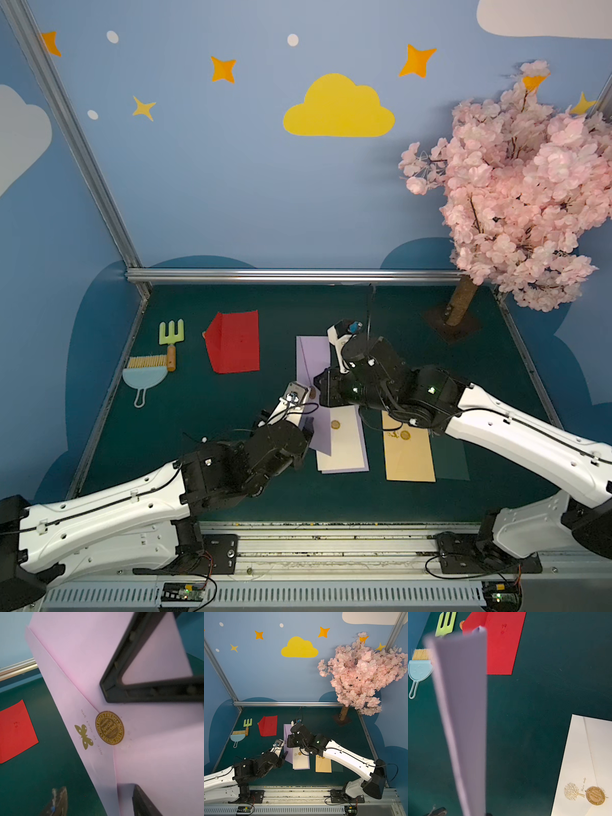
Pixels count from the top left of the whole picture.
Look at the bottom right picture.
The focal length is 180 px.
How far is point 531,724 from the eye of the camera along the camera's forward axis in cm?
37.4

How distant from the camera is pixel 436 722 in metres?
0.460

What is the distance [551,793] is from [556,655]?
250mm

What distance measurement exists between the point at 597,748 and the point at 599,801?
76mm

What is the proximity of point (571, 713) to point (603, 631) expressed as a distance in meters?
0.156

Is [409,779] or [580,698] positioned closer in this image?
[580,698]

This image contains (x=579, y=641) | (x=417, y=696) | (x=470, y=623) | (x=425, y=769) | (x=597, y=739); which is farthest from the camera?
(x=417, y=696)

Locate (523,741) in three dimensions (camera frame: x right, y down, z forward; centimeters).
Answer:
(2.4, 5.0, 36.8)

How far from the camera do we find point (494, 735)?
0.392m

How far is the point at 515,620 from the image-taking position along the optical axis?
0.463 m

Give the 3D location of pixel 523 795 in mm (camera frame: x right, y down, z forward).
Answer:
(23, 140, 338)

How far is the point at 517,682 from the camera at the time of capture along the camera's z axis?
411 mm

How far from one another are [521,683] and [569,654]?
10.3cm

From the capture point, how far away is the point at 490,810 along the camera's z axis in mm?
350

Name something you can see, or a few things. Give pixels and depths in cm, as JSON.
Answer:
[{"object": "cream envelope", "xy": [600, 789], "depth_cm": 30.7}]

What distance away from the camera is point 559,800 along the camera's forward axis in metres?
0.318

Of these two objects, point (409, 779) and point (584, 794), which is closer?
point (584, 794)

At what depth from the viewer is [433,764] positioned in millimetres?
425
